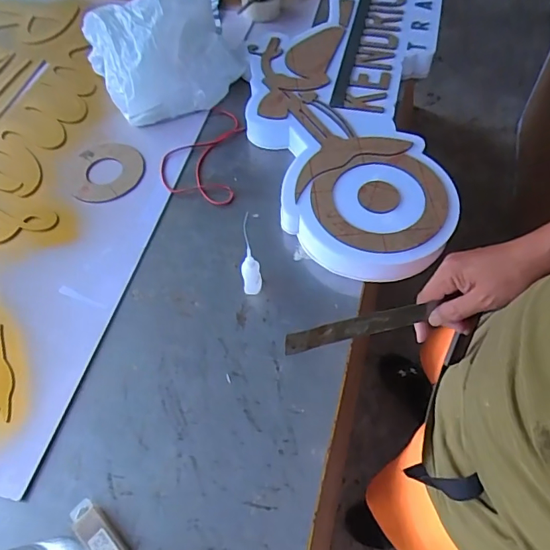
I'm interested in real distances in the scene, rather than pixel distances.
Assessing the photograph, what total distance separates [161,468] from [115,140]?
0.684 metres

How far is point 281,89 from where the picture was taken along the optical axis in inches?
38.51

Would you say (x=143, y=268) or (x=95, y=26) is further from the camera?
(x=95, y=26)

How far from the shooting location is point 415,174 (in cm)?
85.3

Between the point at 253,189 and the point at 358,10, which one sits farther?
the point at 358,10

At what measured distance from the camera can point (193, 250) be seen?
856mm

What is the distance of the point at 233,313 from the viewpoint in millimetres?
771

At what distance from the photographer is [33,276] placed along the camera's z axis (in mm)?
831

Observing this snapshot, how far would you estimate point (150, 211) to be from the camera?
892 mm

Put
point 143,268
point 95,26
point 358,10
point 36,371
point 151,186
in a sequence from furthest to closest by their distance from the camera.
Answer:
point 358,10 → point 95,26 → point 151,186 → point 143,268 → point 36,371

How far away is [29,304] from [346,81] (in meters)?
0.773

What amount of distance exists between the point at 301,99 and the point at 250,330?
51.3 cm

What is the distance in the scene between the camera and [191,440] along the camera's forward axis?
0.669 meters

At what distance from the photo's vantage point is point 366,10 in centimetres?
115.1

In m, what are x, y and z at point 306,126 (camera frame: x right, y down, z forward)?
(0.062, -0.292, 0.910)

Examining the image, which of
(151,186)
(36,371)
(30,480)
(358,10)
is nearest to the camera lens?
(30,480)

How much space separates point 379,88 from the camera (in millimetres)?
995

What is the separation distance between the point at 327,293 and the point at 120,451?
413mm

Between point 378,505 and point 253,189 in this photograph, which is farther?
point 253,189

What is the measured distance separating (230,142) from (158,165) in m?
0.161

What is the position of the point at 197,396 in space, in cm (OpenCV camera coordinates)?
(-11.9, 18.5, 70.3)

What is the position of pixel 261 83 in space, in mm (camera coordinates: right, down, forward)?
(-29, -409, 986)

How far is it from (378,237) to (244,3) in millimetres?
774
